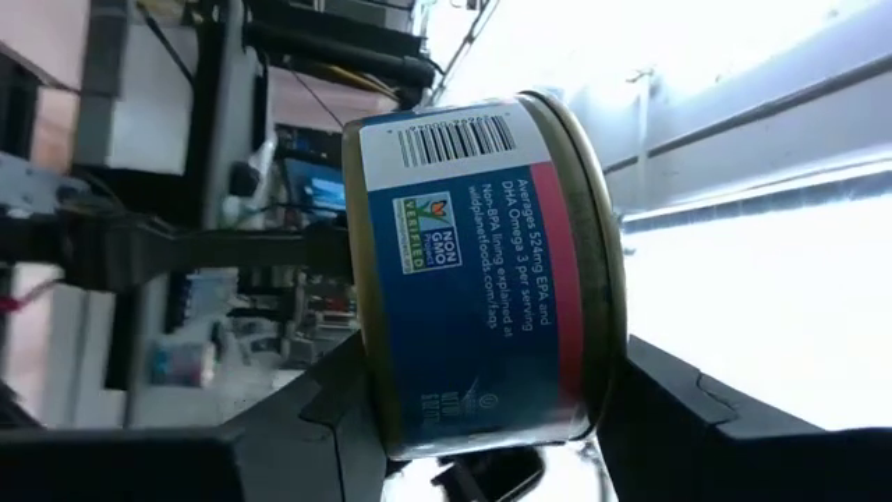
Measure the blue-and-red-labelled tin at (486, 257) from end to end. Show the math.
Physical size ≈ 6.9 cm
Opposite edges: (467, 106), (511, 445)
Apparent size = sqrt((511 - 467)^2 + (445 - 106)^2) = 342 px
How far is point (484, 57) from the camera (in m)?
4.512
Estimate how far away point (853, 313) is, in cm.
165.1
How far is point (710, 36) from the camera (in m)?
2.559
